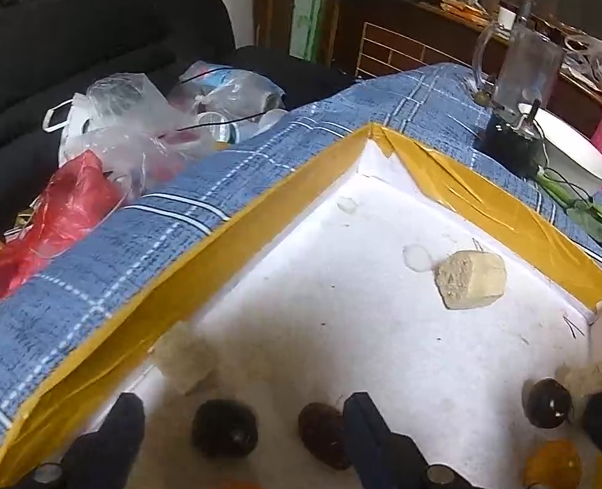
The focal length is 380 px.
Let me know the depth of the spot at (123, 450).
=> About 75 millimetres.
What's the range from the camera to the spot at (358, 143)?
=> About 248 millimetres.
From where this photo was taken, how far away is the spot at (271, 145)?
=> About 273 millimetres.
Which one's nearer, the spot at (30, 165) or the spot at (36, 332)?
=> The spot at (36, 332).
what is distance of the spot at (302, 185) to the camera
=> About 200 millimetres.
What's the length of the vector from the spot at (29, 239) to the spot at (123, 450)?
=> About 506 millimetres.
